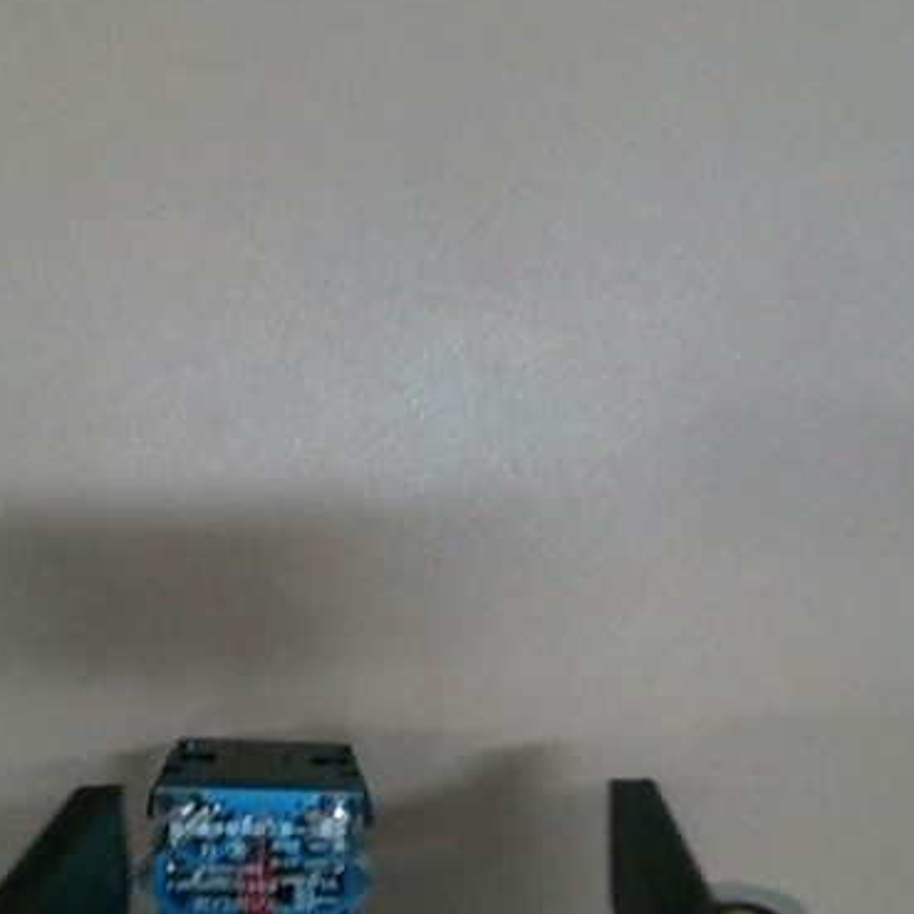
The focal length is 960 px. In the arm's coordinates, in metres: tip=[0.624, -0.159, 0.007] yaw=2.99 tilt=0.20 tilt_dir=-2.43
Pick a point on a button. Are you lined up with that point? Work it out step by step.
Button: pixel (251, 880)
Going straight down, the gripper lands at: (366, 811)
Gap right in the image ≈ -0.018 m
Gap up in the image ≈ -0.005 m
Image right, in the arm's axes = (cos(yaw), sin(yaw)) = (cos(2.99), sin(2.99)) = (-0.989, 0.151)
Image up, in the arm's axes = (-sin(yaw), cos(yaw)) = (-0.151, -0.989)
Move = gap right * image right + gap up * image up = -0.018 * (-0.989, 0.151) + (-0.005) * (-0.151, -0.989) = (0.019, 0.002) m
New position = tip + move = (0.624, -0.159) + (0.019, 0.002) = (0.643, -0.157) m
Length of the move = sqrt(0.019^2 + 0.002^2) = 0.019 m
Lined up (within 0.02 m)? 0.019 < 0.02, so yes
